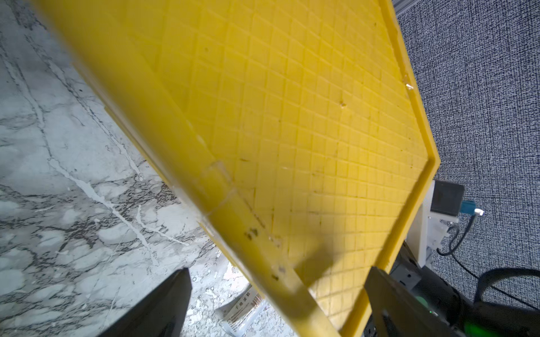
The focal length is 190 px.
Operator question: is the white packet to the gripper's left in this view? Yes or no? Yes.
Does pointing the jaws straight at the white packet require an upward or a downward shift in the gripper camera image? down
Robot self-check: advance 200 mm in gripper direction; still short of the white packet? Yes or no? No.
